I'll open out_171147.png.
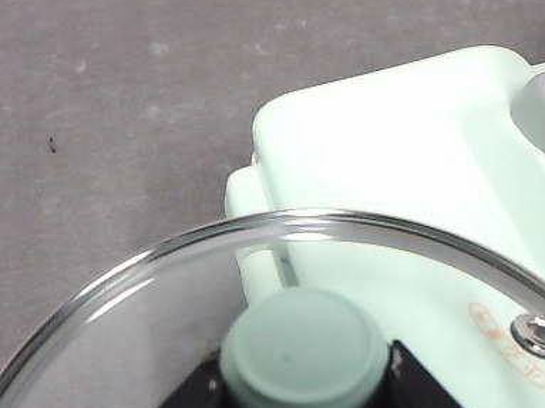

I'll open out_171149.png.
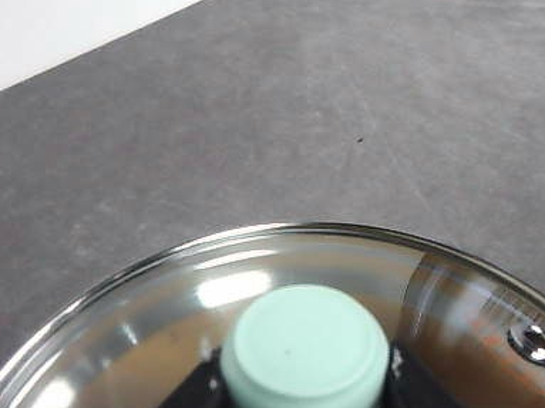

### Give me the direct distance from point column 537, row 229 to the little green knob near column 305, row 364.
About 13.6 inches

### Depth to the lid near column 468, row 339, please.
About 6.9 inches

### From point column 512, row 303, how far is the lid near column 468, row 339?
About 0.6 inches

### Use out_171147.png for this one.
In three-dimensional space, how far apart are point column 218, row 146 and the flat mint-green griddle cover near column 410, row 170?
About 7.2 inches

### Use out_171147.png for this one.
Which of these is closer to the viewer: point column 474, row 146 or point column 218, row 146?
Point column 474, row 146

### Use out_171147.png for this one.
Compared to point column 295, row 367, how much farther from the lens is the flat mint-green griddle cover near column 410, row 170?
About 8.7 inches

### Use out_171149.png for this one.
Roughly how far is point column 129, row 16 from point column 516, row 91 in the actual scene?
About 14.9 inches

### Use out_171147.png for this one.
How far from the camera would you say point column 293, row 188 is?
About 12.8 inches

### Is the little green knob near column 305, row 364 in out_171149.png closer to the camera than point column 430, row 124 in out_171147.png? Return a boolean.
True

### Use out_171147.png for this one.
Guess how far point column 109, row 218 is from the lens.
About 17.2 inches

